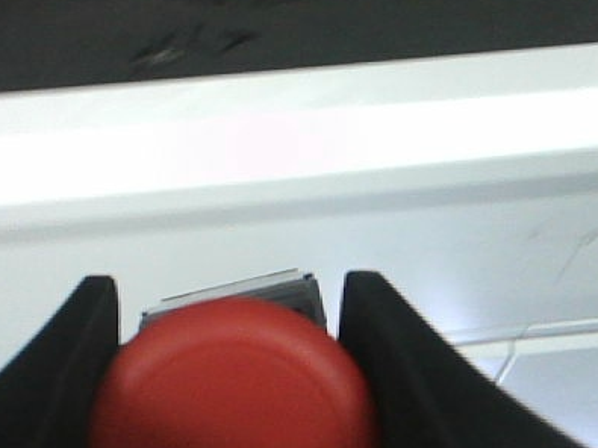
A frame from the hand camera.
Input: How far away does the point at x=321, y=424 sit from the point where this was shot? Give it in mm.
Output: 95mm
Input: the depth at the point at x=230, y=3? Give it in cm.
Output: 41.3cm
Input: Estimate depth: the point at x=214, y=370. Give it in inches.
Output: 3.8in
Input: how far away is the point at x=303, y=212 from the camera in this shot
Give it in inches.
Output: 14.1in
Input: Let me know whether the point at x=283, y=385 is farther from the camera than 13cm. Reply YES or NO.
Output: NO
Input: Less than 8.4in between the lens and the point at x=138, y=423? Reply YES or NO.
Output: YES
